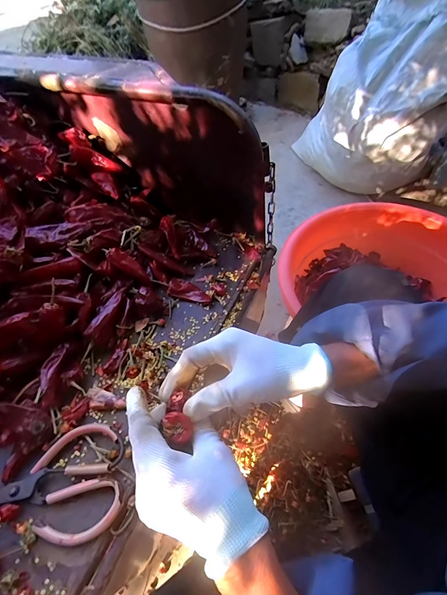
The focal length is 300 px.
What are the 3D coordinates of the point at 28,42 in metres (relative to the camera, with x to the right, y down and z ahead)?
(-1.068, -1.401, 1.882)

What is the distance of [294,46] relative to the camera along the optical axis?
1.557 meters

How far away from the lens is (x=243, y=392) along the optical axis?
0.840 feet

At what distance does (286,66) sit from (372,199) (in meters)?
0.938

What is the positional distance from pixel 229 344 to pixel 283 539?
547 millimetres

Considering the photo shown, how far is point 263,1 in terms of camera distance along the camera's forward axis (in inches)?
60.41

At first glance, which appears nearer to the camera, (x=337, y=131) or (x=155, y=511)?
(x=155, y=511)

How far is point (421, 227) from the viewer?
0.868 m

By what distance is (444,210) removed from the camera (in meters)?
1.196

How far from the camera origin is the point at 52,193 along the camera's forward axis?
0.519m

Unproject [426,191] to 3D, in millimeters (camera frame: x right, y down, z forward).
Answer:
(859, -436, 1222)

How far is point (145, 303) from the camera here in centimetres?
43.8

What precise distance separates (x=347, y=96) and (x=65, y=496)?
1.235 metres

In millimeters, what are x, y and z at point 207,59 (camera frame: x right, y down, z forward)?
(-60, -1038, 1411)

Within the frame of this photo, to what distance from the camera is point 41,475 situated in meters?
0.335

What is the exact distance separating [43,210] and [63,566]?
45.3cm

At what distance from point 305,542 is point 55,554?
1.651 feet

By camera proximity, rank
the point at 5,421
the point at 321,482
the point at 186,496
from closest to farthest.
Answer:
1. the point at 186,496
2. the point at 5,421
3. the point at 321,482

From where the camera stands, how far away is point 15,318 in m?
0.400

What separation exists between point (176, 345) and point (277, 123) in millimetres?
1687

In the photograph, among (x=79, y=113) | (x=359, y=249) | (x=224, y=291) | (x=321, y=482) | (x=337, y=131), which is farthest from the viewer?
(x=337, y=131)

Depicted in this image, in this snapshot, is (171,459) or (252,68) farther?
(252,68)
